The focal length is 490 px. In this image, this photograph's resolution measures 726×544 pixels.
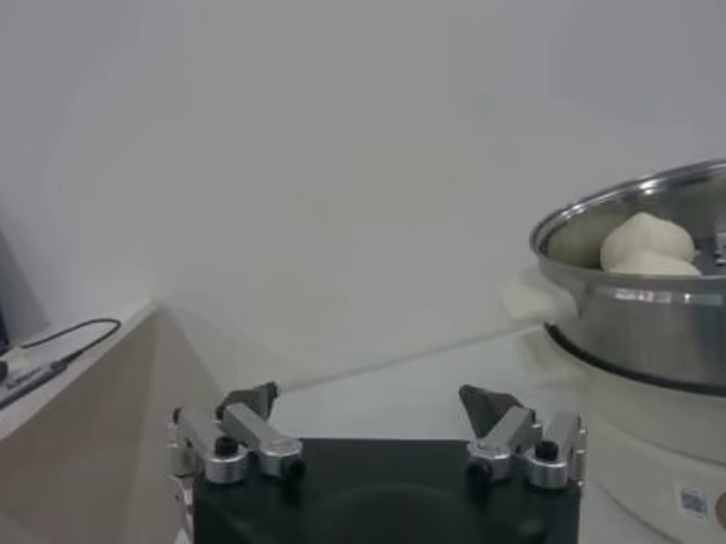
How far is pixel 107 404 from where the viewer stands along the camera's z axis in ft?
2.63

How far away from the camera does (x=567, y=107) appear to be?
25.14 inches

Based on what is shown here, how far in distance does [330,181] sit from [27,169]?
446mm

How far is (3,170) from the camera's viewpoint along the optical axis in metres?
0.70

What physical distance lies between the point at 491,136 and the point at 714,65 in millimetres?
285

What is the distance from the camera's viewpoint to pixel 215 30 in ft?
2.09

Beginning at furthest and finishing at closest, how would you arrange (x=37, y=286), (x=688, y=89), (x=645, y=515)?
(x=37, y=286) > (x=688, y=89) > (x=645, y=515)

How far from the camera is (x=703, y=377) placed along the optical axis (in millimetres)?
289

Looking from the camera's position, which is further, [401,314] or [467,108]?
[401,314]

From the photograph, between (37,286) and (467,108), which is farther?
(37,286)

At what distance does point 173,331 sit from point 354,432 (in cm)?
33.7

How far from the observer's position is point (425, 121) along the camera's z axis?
654mm

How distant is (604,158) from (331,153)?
366mm

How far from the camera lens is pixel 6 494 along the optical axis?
866 millimetres

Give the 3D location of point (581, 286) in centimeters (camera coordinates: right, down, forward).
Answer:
(15.0, 1.0, 33.5)

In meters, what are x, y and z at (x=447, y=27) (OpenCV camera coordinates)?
(0.107, -0.312, 0.621)

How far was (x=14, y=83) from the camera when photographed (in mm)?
666

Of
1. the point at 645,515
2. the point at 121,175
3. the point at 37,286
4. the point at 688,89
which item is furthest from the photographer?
the point at 37,286

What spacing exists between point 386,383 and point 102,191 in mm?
499

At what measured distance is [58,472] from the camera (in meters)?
0.84

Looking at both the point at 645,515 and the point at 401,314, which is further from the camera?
the point at 401,314

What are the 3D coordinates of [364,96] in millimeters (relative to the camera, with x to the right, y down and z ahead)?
(2, -233, 649)

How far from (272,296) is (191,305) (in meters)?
0.13
